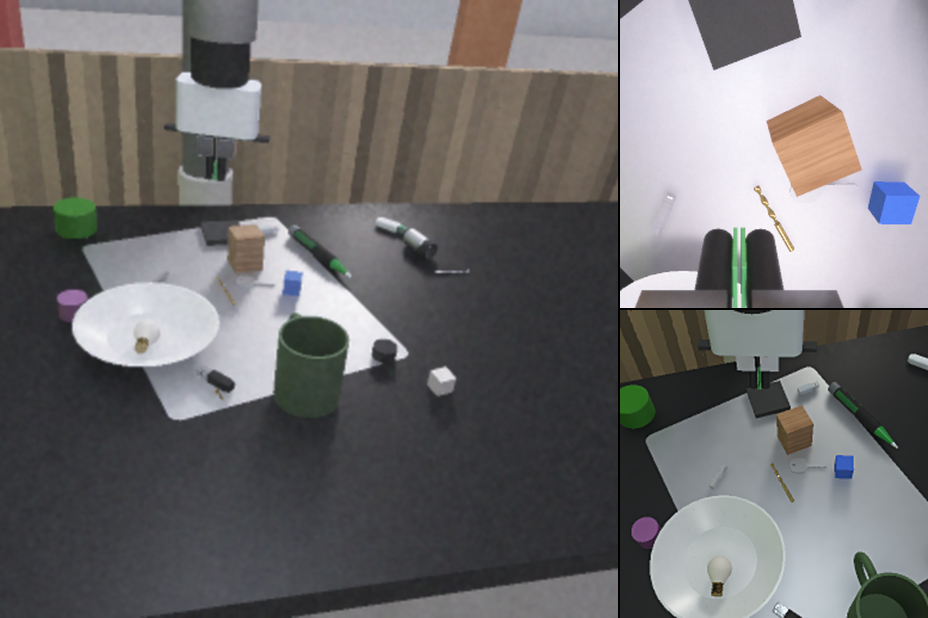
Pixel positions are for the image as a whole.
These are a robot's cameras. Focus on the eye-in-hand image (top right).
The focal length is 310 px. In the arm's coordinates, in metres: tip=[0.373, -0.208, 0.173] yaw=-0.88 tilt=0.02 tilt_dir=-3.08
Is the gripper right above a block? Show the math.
Block: at (813, 145)
Spot straight below the gripper: (742, 140)
Error right in the picture ≈ 0.041 m
Error up in the picture ≈ 0.015 m
Picture right, in the arm's axes = (cos(yaw), sin(yaw)) = (cos(-0.88), sin(-0.88)) = (0.637, -0.771)
Picture up, in the arm's axes = (-sin(yaw), cos(yaw)) = (0.771, 0.637)
Move = error right * picture right + error up * picture up = 0.041 * (0.637, -0.771) + 0.015 * (0.771, 0.637) = (0.038, -0.022) m
Goal = tip + move = (0.373, -0.208) + (0.038, -0.022) = (0.411, -0.230) m
Distance to move = sqrt(0.038^2 + (-0.022)^2) = 0.044 m
Lined up (within 0.02 m)? 0.044 >= 0.02, so no
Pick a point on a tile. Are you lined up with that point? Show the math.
Tile: at (741, 10)
Spot straight below the gripper: (742, 140)
Error right in the picture ≈ -0.001 m
Error up in the picture ≈ 0.081 m
Picture right, in the arm's axes = (cos(yaw), sin(yaw)) = (cos(-0.88), sin(-0.88)) = (0.637, -0.771)
Picture up, in the arm's axes = (-sin(yaw), cos(yaw)) = (0.771, 0.637)
Move = error right * picture right + error up * picture up = -0.001 * (0.637, -0.771) + 0.081 * (0.771, 0.637) = (0.062, 0.052) m
Goal = tip + move = (0.373, -0.208) + (0.062, 0.052) = (0.435, -0.156) m
Distance to move = sqrt(0.062^2 + 0.052^2) = 0.081 m
Lined up (within 0.02 m)? 0.081 >= 0.02, so no
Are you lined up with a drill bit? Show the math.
Drill bit: at (775, 221)
Spot straight below the gripper: (742, 140)
Error right in the picture ≈ 0.028 m
Error up in the picture ≈ -0.065 m
Picture right, in the arm's axes = (cos(yaw), sin(yaw)) = (cos(-0.88), sin(-0.88)) = (0.637, -0.771)
Picture up, in the arm's axes = (-sin(yaw), cos(yaw)) = (0.771, 0.637)
Move = error right * picture right + error up * picture up = 0.028 * (0.637, -0.771) + (-0.065) * (0.771, 0.637) = (-0.032, -0.063) m
Goal = tip + move = (0.373, -0.208) + (-0.032, -0.063) = (0.341, -0.271) m
Distance to move = sqrt((-0.032)^2 + (-0.063)^2) = 0.071 m
Lined up (within 0.02 m)? 0.071 >= 0.02, so no
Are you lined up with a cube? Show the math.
Cube: at (893, 203)
Spot straight below the gripper: (742, 140)
Error right in the picture ≈ 0.108 m
Error up in the picture ≈ -0.037 m
Picture right, in the arm's axes = (cos(yaw), sin(yaw)) = (cos(-0.88), sin(-0.88)) = (0.637, -0.771)
Picture up, in the arm's axes = (-sin(yaw), cos(yaw)) = (0.771, 0.637)
Move = error right * picture right + error up * picture up = 0.108 * (0.637, -0.771) + (-0.037) * (0.771, 0.637) = (0.040, -0.107) m
Goal = tip + move = (0.373, -0.208) + (0.040, -0.107) = (0.413, -0.315) m
Distance to move = sqrt(0.040^2 + (-0.107)^2) = 0.114 m
Lined up (within 0.02 m)? 0.114 >= 0.02, so no
